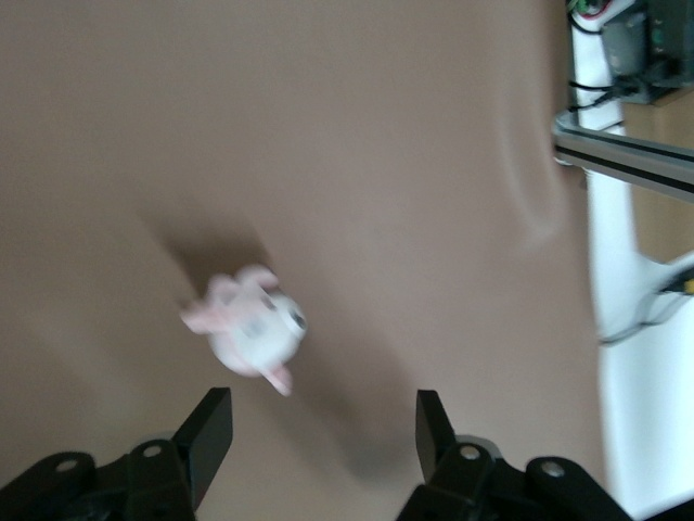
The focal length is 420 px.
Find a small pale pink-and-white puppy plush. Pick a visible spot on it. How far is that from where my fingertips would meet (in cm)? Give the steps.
Where the fingertips would meet: at (323, 424), depth ≈ 16.4 cm
Small pale pink-and-white puppy plush: at (254, 325), depth ≈ 52.0 cm
Forward = object depth - fingertip depth = 52.0 - 16.4 = 35.6 cm
Right of the fingertips ≈ -10.8 cm
Down from the fingertips ≈ 1.2 cm
Total distance = √(forward² + right² + down²) = √(35.6² + (-10.8)² + 1.2²) = 37.2 cm
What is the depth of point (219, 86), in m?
0.506
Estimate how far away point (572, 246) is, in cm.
71.7
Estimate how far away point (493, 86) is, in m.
0.571
